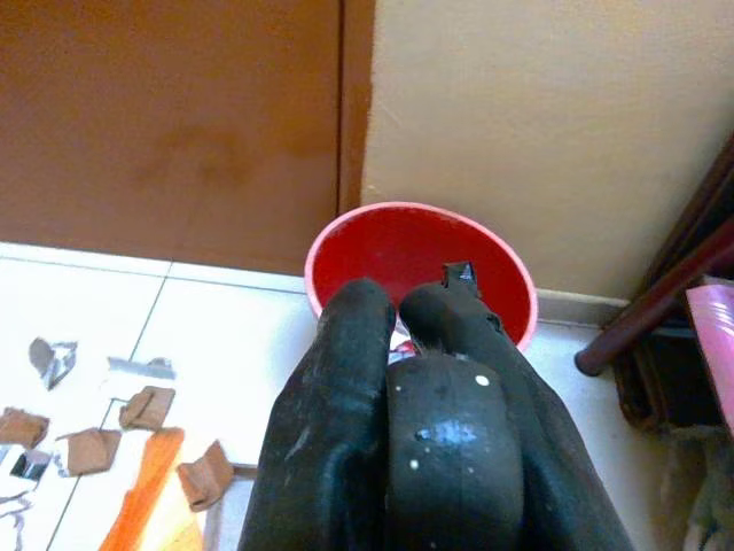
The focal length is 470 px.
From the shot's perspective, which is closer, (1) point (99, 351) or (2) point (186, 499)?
(2) point (186, 499)

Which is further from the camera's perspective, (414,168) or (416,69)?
(414,168)

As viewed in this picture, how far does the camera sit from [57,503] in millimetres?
652

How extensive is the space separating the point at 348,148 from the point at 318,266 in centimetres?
16.8

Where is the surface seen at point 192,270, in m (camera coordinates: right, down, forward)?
(-0.336, 0.002, 0.885)

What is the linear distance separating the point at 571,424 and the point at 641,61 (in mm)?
554

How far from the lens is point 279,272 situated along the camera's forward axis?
2.918 ft

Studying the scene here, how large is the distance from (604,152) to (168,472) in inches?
29.01

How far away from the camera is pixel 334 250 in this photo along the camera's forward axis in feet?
2.130

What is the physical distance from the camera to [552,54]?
1.628 ft

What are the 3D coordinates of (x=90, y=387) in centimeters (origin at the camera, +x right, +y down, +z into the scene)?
(-44.9, 19.0, 74.6)

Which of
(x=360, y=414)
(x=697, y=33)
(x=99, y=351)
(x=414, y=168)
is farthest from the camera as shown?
(x=99, y=351)

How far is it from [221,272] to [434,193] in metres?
0.444

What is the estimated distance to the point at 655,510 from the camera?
688 mm

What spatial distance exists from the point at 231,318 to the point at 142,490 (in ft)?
0.981

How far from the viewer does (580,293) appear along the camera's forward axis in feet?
2.722

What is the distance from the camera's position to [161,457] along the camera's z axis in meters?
0.682

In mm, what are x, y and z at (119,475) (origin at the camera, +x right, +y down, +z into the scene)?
(-363, 301, 675)

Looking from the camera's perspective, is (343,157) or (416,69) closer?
(416,69)

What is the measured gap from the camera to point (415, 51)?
1.683ft

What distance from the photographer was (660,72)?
19.65 inches

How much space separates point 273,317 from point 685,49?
690 mm

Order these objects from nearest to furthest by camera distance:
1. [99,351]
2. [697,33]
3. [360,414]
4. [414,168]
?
[360,414] < [697,33] < [414,168] < [99,351]
